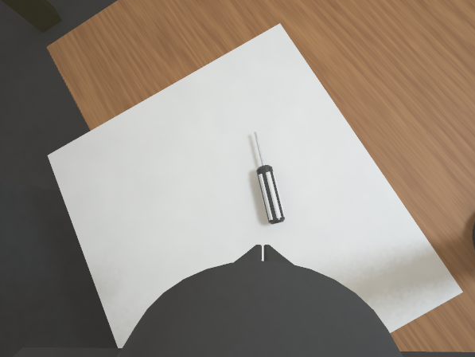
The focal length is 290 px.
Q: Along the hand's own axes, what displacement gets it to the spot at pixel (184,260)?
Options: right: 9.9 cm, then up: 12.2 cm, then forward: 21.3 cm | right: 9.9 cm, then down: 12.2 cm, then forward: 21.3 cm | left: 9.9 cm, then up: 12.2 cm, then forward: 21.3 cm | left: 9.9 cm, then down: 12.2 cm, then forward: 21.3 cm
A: left: 9.9 cm, then down: 12.2 cm, then forward: 21.3 cm
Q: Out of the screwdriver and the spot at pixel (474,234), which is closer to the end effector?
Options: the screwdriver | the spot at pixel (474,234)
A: the screwdriver
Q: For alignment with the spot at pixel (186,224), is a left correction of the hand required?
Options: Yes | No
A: Yes
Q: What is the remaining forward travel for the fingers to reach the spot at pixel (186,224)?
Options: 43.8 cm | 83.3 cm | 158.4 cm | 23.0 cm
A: 23.0 cm
